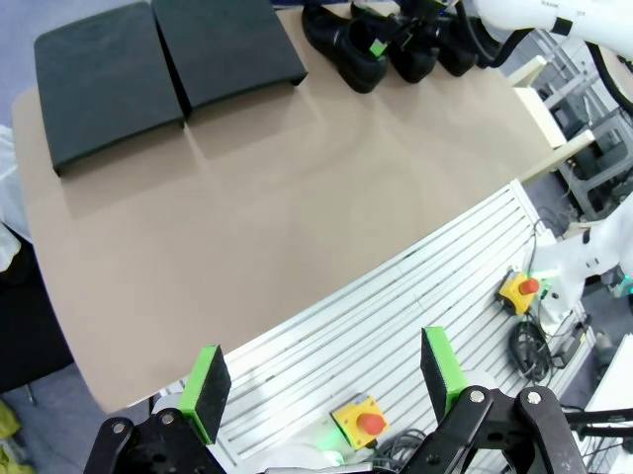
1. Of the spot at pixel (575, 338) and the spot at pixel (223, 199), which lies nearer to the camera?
The spot at pixel (223, 199).
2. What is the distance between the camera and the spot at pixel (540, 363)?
Approx. 29.7 inches.
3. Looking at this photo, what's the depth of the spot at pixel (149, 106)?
Approx. 18.3 inches.
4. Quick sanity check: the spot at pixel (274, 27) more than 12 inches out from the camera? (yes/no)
Yes.
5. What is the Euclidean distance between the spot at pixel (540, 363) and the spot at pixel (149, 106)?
Approx. 39.2 inches.
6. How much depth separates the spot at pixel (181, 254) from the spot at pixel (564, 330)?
Approx. 13.6 inches.
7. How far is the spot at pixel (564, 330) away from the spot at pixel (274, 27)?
Approx. 40.9 inches.
